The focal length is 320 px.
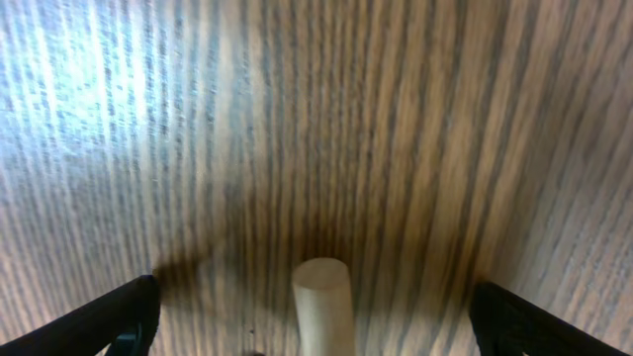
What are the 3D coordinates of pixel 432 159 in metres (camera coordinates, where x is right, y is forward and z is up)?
(0.030, 0.082, 0.005)

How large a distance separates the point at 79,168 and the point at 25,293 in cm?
5.0

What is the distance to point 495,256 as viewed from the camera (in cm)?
9.1

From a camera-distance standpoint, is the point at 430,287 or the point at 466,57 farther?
the point at 430,287

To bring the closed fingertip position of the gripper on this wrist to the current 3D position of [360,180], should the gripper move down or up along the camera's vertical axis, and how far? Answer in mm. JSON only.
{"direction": "up", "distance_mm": 33}

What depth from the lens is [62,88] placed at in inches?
3.05

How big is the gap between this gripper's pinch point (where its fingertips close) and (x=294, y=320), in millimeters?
13

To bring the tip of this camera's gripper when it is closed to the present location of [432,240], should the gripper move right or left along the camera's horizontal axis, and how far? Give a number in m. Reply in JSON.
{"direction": "right", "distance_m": 0.033}

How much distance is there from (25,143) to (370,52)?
9.1 centimetres

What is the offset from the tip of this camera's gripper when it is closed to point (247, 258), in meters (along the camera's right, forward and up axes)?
(-0.019, -0.002, 0.011)

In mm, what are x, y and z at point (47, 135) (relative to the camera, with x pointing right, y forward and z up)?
(-69, 82, 11)

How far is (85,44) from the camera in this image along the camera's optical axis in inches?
2.91

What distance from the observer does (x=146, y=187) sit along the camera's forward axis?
3.39 inches

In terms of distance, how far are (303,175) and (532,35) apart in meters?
0.062

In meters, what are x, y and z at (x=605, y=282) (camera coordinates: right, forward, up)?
(0.086, 0.095, -0.031)

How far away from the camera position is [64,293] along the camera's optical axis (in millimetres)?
99

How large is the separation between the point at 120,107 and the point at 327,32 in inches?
2.12

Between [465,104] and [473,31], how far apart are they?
0.016 m

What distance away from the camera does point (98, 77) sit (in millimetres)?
76

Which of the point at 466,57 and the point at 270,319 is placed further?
the point at 270,319

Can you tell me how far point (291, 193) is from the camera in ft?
0.281

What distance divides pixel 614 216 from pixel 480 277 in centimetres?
3.9

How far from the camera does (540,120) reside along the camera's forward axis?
78mm

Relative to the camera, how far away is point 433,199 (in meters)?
0.086

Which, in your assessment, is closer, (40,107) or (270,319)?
(40,107)
